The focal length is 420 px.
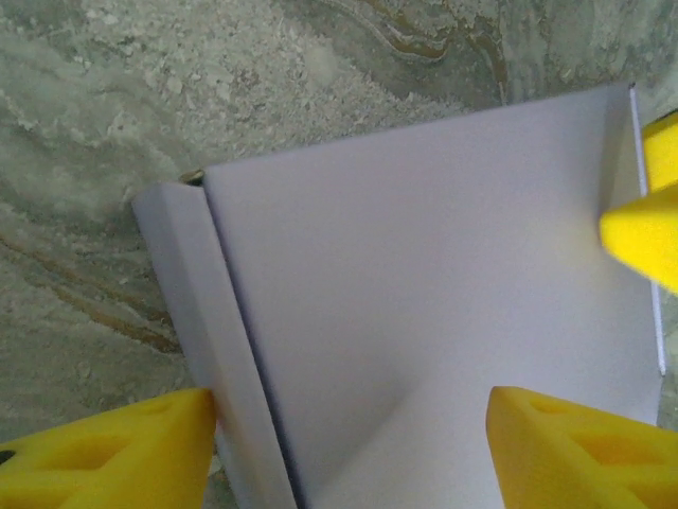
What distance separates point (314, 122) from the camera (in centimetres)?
13.1

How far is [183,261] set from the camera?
0.267ft

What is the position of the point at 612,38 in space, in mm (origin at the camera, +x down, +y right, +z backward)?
(-134, 166, -254)

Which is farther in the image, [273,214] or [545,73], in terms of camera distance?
[545,73]

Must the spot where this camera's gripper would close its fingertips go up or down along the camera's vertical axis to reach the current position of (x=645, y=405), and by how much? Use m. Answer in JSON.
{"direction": "down", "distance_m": 0.034}

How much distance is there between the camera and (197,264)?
80 mm

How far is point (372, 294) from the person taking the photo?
0.321 ft

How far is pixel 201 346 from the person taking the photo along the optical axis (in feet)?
0.295

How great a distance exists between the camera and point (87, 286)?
0.317ft

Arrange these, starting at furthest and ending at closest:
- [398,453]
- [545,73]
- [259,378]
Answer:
[545,73]
[398,453]
[259,378]

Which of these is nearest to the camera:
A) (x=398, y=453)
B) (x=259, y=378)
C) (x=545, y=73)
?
(x=259, y=378)

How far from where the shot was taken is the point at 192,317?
8.9 centimetres

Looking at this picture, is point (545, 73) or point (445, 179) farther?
point (545, 73)

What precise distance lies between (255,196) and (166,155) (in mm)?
40

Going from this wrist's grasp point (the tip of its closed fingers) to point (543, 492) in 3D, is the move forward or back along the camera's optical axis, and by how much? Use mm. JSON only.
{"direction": "back", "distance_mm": 25}

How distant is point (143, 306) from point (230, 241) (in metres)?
0.041

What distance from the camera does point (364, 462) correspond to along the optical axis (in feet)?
0.321

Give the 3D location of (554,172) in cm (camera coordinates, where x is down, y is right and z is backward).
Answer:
(-2.9, 7.3, -14.2)

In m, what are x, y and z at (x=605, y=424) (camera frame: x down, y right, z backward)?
(0.029, 0.045, -0.070)

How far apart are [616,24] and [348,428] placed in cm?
29.7

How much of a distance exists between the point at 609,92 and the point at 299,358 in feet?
0.538

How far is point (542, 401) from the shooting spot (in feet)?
0.263

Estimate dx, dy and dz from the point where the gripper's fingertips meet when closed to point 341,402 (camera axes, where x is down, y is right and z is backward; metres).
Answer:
(-0.002, -0.002, -0.001)

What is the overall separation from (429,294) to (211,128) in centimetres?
7.4

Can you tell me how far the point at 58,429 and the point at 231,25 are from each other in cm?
10.5

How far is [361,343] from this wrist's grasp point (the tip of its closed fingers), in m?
0.015

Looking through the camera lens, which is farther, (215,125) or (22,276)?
(215,125)
